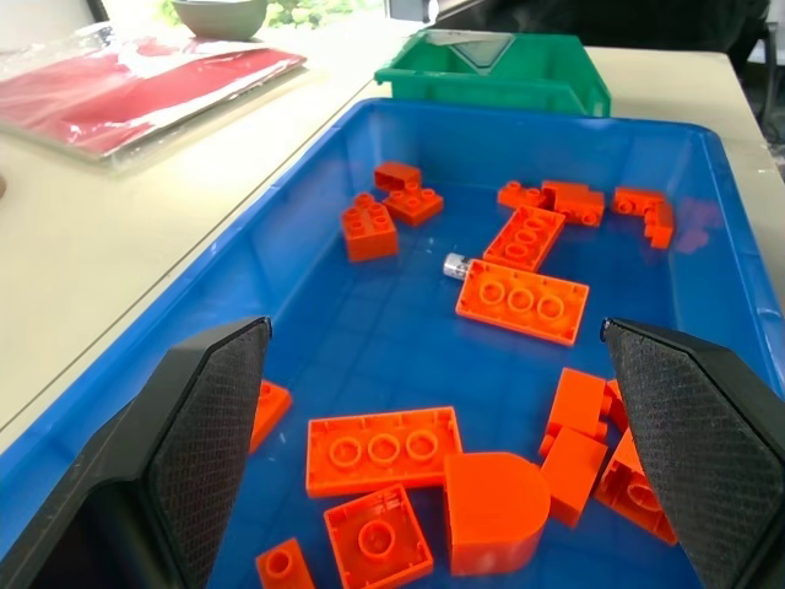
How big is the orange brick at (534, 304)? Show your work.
Actual span: about 5.9 cm
Edges: (462, 286), (581, 316)
Span in the image = sqrt((581 - 462)^2 + (316 - 286)^2) = 123 px
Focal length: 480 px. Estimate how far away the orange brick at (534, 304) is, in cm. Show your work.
Depth = focal length * actual span / span in the image = 480 * 5.9 / 123 = 23.0 cm
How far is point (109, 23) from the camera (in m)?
0.718
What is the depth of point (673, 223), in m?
0.282
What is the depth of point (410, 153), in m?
0.347
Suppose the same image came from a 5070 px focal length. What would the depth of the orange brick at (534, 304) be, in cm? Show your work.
Depth = focal length * actual span / span in the image = 5070 * 5.9 / 123 = 243.2 cm
